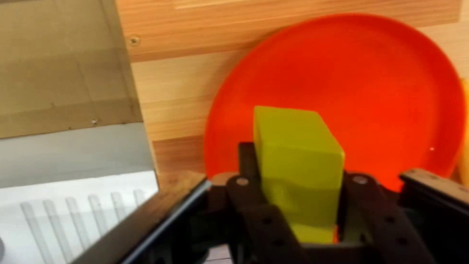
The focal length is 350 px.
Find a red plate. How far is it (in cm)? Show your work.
Pixel: (351, 66)
Opposite edges: (219, 90), (464, 109)
Apparent span = √((464 − 219)² + (109 − 90)²) = 246 px
Physical span ≈ 16.9 cm
Depth = focal length × physical span / apparent span = 350 × 16.9 / 246 = 24.0 cm
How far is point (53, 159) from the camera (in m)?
0.320
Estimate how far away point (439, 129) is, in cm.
26.1
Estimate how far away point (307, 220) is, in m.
0.132
